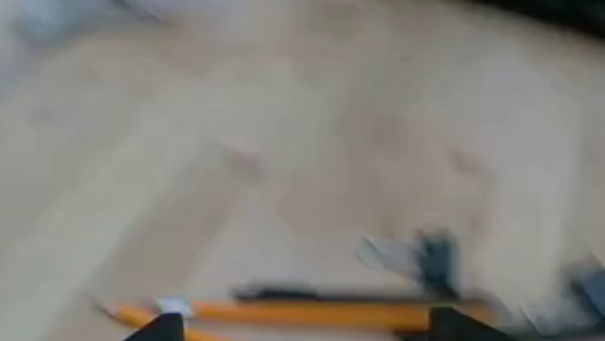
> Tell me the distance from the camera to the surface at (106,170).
Roughly 34.1 centimeters
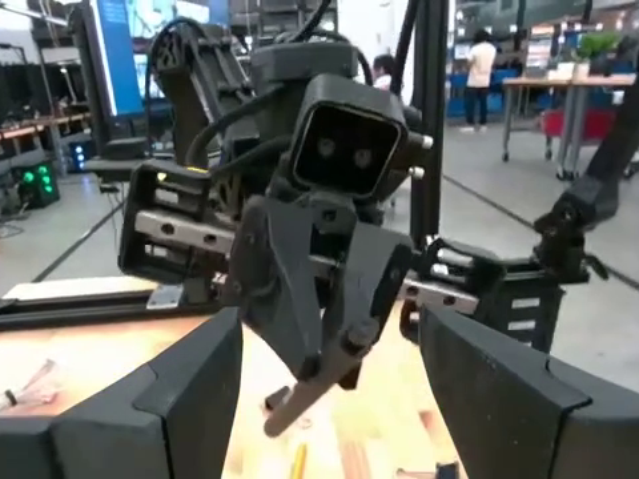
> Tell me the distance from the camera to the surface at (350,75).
Roughly 26.9 centimeters
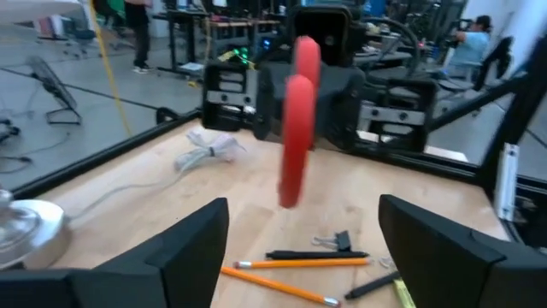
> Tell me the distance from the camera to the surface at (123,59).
Roughly 510.1 centimeters
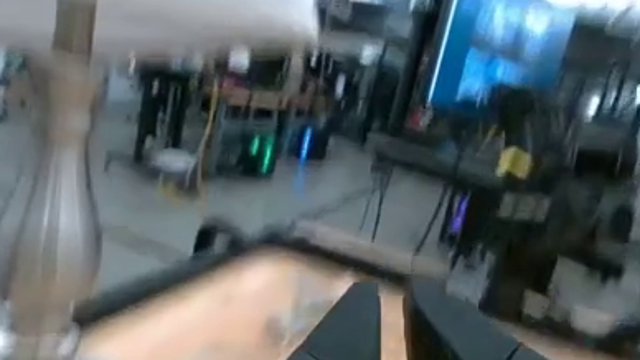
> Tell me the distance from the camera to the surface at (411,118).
Roughly 146.3 centimeters
